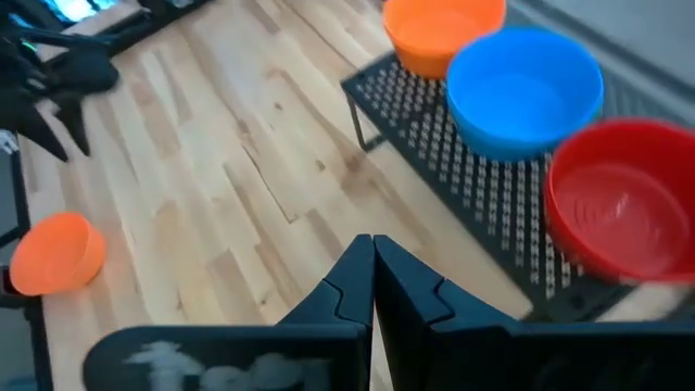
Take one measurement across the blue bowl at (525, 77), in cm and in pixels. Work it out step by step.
Real size ≈ 12.0 cm
Edge pixels: (457, 121), (592, 57)
Size in pixels = sqrt((592 - 457)^2 + (121 - 57)^2) = 149 px
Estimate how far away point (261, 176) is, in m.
0.530
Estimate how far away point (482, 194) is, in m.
0.313
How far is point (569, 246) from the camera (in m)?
0.246
